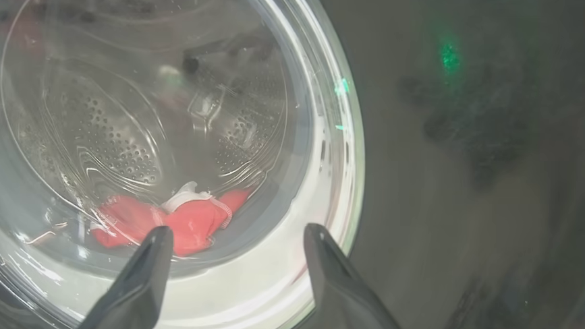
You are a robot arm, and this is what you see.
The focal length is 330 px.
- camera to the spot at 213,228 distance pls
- It's 35.3 cm away.
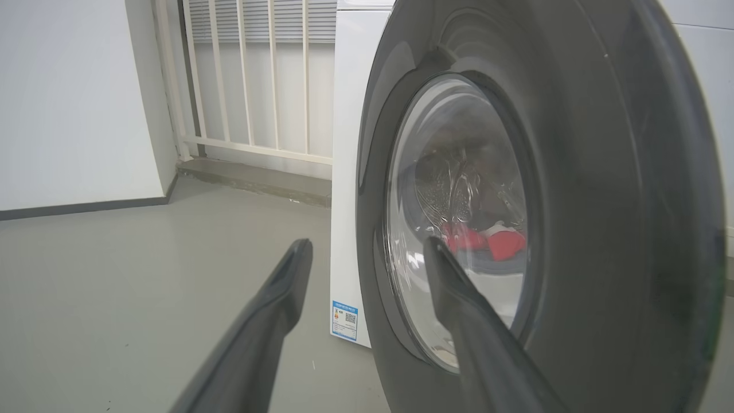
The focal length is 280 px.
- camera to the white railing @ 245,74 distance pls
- It's 135.9 cm away.
